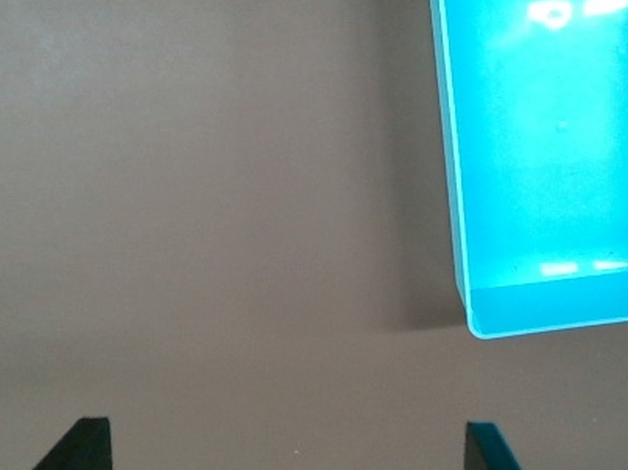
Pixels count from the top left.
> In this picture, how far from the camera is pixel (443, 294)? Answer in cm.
Pixel (443, 294) sits about 59.9 centimetres away.
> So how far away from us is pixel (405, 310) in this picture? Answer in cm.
It's 60.4 centimetres away.
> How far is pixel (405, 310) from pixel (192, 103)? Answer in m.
roughly 0.290 metres
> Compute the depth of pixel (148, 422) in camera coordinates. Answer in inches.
Somewhere near 25.2 inches.
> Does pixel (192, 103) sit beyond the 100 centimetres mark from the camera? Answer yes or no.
No
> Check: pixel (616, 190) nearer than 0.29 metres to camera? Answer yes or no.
No
